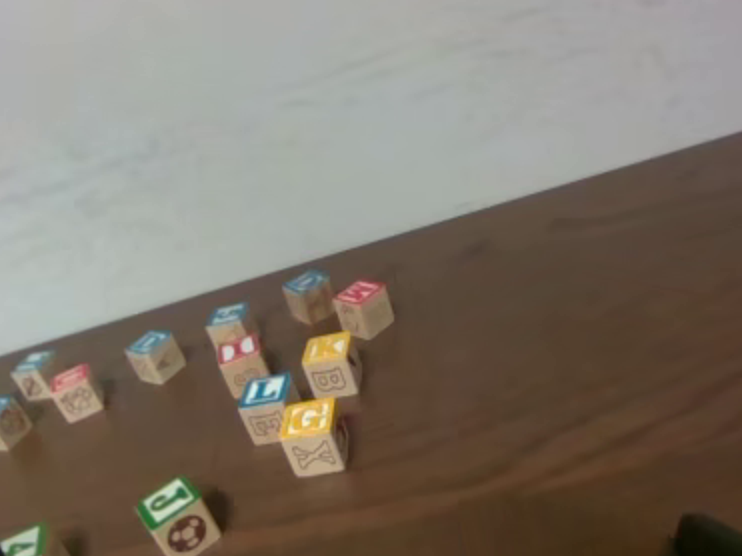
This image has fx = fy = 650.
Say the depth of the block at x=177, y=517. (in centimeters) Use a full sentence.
From where the picture was taken, the block at x=177, y=517 is about 33 centimeters away.
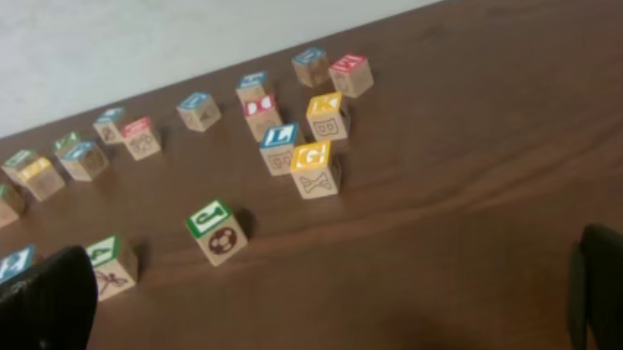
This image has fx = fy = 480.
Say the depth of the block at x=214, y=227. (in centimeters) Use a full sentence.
From where the picture was taken, the block at x=214, y=227 is about 33 centimeters away.
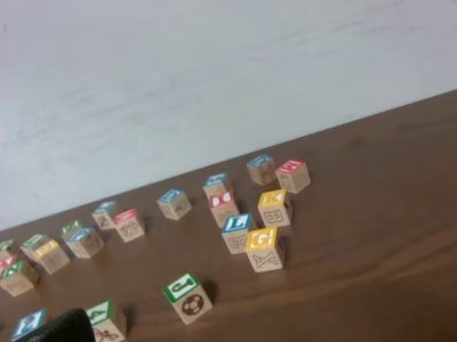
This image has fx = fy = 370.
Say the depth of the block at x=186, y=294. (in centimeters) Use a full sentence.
From where the picture was taken, the block at x=186, y=294 is about 33 centimeters away.
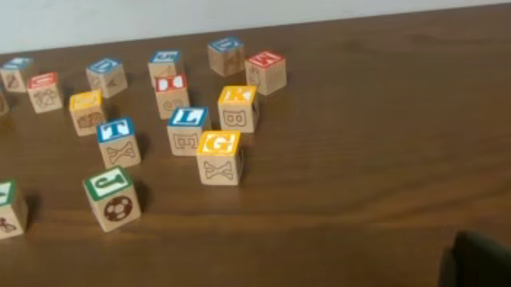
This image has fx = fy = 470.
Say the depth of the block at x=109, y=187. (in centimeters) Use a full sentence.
From where the picture was taken, the block at x=109, y=187 is about 33 centimeters away.
